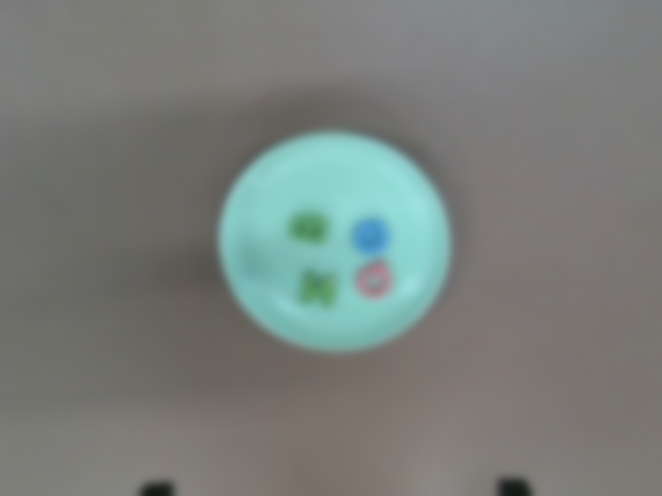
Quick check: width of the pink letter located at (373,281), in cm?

The pink letter located at (373,281) has a width of 3 cm.

